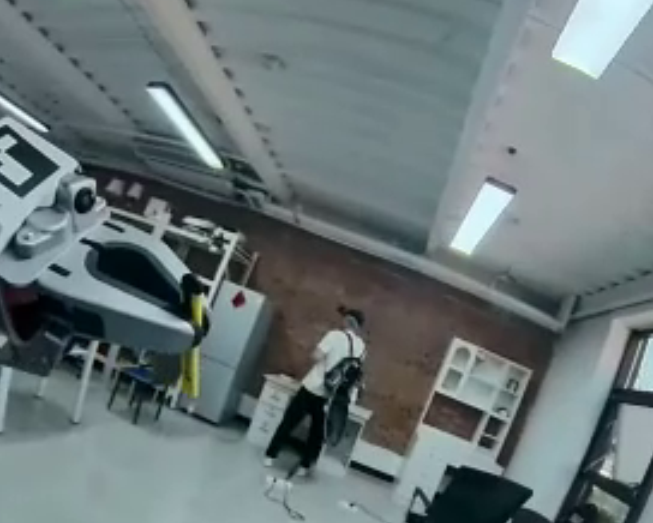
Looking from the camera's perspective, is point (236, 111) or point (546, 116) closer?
point (546, 116)

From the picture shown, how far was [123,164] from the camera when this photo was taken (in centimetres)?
829.5

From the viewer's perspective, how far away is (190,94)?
5.121 metres

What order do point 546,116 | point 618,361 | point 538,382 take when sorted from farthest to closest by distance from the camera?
point 538,382 > point 618,361 > point 546,116

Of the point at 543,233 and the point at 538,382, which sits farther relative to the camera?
the point at 538,382

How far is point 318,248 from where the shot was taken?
6982mm

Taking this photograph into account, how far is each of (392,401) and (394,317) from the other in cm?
151.9

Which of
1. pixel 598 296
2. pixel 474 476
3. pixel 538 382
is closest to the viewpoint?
pixel 474 476

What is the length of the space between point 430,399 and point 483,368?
3.557 ft

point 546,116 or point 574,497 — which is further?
point 574,497

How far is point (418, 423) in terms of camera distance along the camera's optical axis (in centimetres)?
574.4

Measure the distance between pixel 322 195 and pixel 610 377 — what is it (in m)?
5.598

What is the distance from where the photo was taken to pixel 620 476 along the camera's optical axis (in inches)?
119.34

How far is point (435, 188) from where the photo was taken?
4.745 m

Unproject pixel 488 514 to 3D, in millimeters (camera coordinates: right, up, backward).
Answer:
(1265, -1970, -2190)

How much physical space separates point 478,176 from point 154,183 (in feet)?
22.142

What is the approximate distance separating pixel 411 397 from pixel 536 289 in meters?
3.093

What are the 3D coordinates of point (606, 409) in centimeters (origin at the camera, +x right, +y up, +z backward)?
(395.8, -186.1, -386.2)

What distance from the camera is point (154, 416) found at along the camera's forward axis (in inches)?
197.01

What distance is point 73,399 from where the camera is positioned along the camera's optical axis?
448.1 centimetres

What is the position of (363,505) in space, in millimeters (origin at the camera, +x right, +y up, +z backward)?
(407, -3263, -4141)

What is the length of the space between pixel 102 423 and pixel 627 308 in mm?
7226

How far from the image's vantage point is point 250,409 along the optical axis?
20.858 feet
